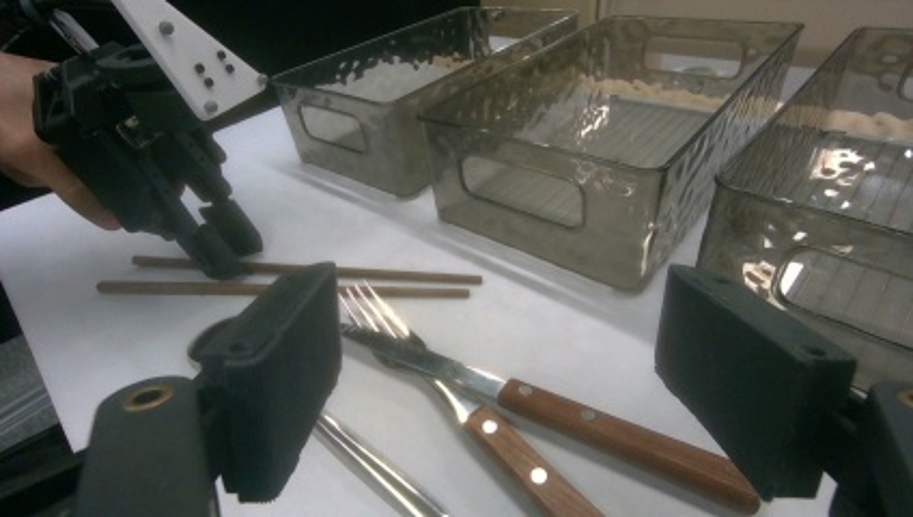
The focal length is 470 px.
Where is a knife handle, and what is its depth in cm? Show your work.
Pixel: (690, 466)
Edge pixels: (625, 459), (639, 427)
Size in pixels = √((639 − 625)² + (459 − 427)²) = 35 px
True size ≈ 1.3 cm
Distance from the camera = focal length × true size / size in pixels = 470 × 1.3 / 35 = 17.5 cm
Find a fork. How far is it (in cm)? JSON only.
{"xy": [485, 425], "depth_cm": 18.9}
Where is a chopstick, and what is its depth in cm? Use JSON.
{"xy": [257, 268], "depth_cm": 31.4}
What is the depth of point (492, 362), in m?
0.230
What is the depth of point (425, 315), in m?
0.261
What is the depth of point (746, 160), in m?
0.211
